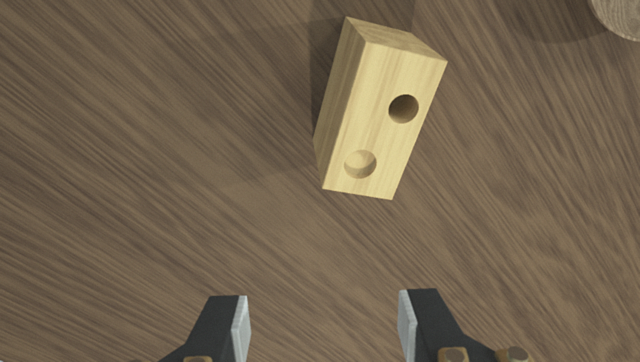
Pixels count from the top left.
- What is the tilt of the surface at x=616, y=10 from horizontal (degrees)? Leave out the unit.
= 35
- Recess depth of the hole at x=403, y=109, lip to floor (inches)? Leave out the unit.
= 1
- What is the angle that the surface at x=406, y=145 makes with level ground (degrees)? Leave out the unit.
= 0
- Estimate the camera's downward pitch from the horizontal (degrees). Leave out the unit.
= 58
